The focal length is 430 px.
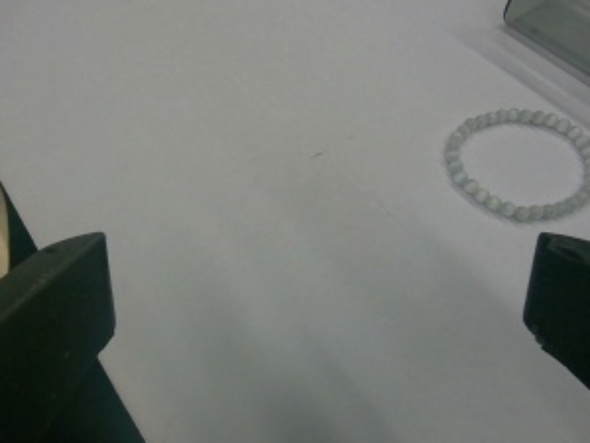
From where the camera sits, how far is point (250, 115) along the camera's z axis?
0.208m

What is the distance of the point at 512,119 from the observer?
8.11 inches

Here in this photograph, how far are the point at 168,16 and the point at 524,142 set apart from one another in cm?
20.4

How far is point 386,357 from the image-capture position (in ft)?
0.499

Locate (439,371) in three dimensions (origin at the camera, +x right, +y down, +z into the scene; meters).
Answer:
(0.050, 0.052, 0.150)

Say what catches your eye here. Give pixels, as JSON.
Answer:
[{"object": "bracelet", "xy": [453, 166]}]

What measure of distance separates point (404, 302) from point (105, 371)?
0.364ft

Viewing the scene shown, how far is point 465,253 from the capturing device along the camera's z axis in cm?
17.2

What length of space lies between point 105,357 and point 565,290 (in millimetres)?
142

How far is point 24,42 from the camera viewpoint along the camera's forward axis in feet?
0.774

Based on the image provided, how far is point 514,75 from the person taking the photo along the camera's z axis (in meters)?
0.222

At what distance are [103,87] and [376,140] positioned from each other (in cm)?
14.2

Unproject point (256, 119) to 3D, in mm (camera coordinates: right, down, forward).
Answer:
(-19, -50, 207)

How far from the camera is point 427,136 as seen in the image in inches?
7.95

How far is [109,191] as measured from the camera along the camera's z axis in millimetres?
186

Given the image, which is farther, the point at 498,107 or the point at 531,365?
the point at 498,107

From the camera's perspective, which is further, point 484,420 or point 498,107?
point 498,107

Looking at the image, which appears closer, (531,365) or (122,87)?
(531,365)
